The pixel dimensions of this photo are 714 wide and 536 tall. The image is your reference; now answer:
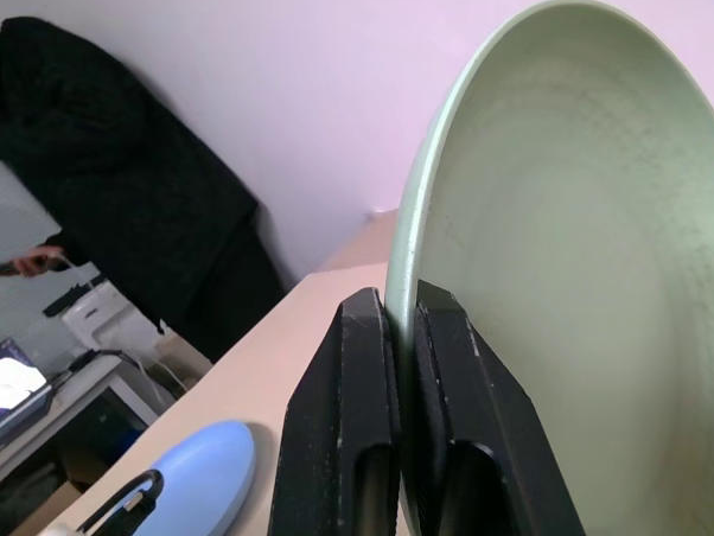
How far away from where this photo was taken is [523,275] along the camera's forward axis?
134 mm

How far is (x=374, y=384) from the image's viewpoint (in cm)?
6.6

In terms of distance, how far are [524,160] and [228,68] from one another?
34.98 inches

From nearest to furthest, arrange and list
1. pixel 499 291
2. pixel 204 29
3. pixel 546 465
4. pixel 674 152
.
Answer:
pixel 546 465, pixel 499 291, pixel 674 152, pixel 204 29

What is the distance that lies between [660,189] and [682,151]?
16 mm

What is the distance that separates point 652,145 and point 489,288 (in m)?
0.102

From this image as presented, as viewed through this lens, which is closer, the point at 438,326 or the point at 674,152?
the point at 438,326

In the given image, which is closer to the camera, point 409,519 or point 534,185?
point 409,519

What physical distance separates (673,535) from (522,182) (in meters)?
0.115

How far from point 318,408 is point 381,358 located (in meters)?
0.012

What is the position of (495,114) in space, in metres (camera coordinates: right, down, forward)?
(0.037, -0.042, 0.127)

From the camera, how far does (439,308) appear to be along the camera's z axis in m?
0.078

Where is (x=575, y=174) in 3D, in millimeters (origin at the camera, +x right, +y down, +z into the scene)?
(72, -31, 156)

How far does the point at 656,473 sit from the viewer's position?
0.496 ft

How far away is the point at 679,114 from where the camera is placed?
171 mm

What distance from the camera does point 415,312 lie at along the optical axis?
79 mm

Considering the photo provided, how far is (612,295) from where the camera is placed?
0.527 feet

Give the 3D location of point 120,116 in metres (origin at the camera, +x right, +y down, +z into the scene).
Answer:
(-0.503, -0.322, 0.976)

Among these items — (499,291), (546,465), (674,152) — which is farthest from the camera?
(674,152)

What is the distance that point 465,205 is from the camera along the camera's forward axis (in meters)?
0.121

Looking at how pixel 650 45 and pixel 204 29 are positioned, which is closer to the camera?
pixel 650 45

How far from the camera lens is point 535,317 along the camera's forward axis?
135 mm
